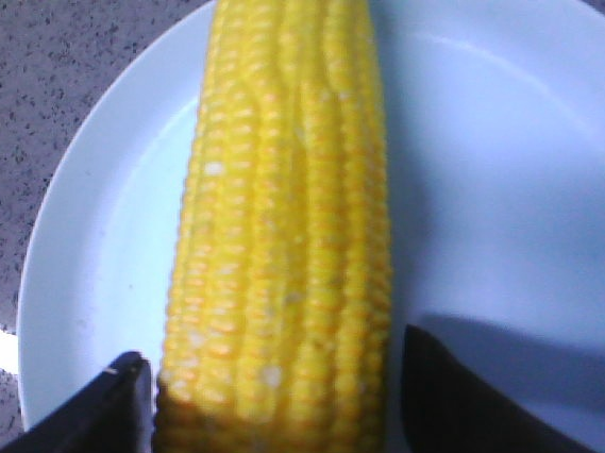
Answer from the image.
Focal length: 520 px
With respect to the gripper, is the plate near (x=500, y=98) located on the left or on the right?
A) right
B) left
A
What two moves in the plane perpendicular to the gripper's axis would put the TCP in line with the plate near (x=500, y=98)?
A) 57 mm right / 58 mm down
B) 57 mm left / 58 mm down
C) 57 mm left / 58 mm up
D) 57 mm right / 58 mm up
D
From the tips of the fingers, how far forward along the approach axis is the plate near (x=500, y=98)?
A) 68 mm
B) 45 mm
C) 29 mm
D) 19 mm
B
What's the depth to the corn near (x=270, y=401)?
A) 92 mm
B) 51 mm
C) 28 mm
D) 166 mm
A
